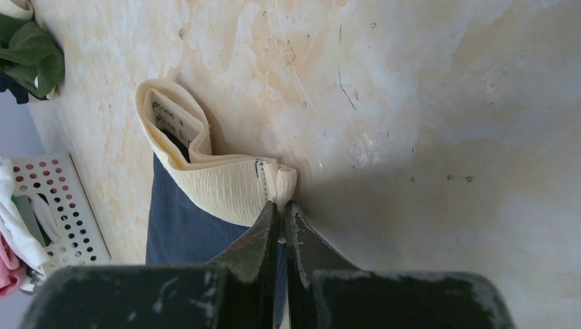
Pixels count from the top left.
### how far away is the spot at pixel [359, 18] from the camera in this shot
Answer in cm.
approx. 10.4 cm

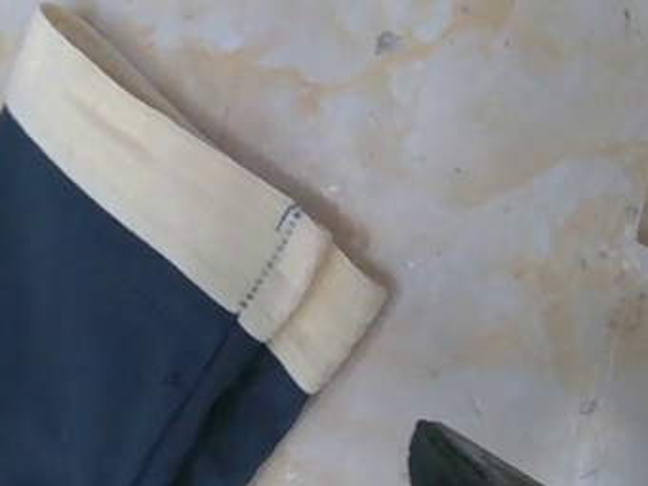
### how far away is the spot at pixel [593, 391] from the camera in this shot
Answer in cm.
approx. 19.3 cm

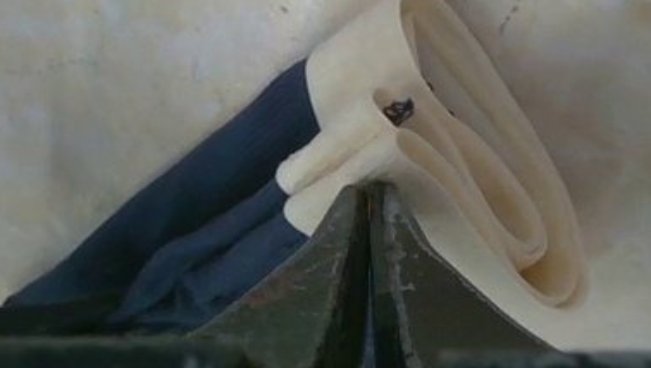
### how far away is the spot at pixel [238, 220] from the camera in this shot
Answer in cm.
approx. 22.0 cm

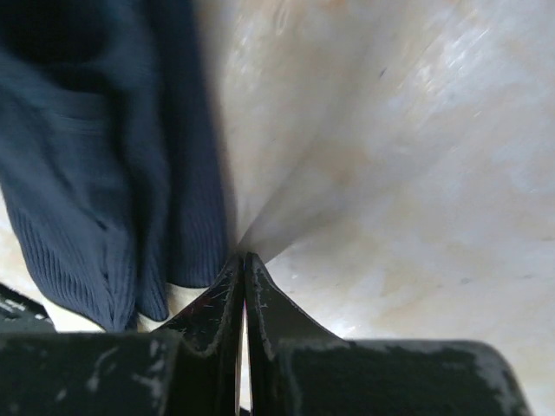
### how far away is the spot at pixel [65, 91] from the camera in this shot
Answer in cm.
approx. 10.4 cm

